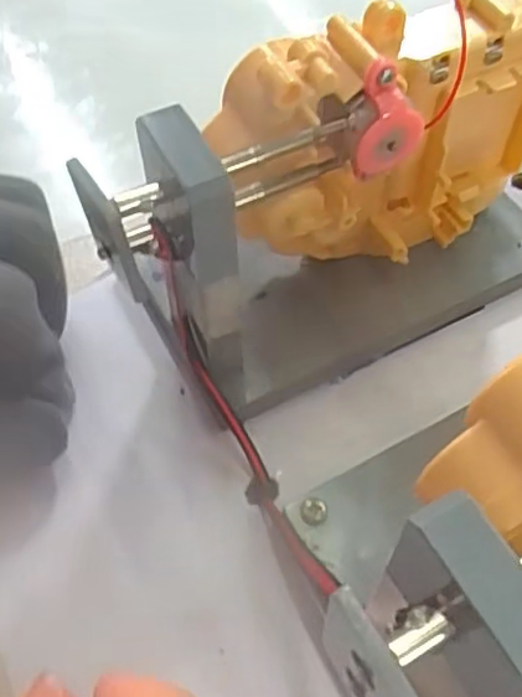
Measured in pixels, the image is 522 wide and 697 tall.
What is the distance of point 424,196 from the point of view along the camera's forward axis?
21.2 centimetres

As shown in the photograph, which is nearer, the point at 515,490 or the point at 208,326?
the point at 515,490

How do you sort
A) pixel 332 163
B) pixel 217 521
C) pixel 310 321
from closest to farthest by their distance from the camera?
pixel 332 163 → pixel 217 521 → pixel 310 321

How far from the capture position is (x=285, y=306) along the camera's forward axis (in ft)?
0.72

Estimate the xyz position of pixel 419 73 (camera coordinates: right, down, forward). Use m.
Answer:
(0.038, -0.065, 0.175)

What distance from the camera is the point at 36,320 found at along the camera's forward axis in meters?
0.19

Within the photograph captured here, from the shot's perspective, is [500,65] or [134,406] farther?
[134,406]

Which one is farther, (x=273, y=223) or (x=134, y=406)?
(x=134, y=406)

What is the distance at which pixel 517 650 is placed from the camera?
0.321ft

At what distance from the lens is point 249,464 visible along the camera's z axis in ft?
0.67

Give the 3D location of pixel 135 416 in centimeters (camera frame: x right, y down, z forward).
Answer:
(-3.5, 1.9, 21.3)

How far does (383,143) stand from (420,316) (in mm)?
63

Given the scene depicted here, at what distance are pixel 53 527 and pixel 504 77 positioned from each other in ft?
0.53

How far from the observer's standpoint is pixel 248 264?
0.767ft

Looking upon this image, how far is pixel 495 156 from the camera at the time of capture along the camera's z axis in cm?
21.7

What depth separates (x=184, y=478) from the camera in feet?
0.67

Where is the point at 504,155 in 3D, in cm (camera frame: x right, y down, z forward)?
(7.1, -5.7, 21.6)

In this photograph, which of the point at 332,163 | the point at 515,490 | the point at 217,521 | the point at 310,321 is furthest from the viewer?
the point at 310,321

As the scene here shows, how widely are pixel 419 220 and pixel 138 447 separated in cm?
10.5

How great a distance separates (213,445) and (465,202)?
10.1 centimetres

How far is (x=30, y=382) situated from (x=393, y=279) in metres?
0.11

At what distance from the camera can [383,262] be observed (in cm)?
22.6
